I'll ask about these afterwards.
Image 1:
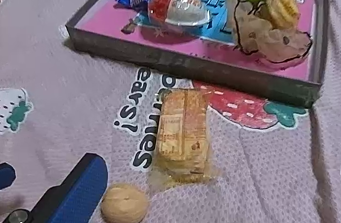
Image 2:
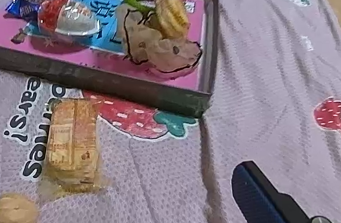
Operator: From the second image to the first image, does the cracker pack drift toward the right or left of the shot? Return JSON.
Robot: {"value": "right"}
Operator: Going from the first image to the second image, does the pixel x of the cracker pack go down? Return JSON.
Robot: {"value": "yes"}
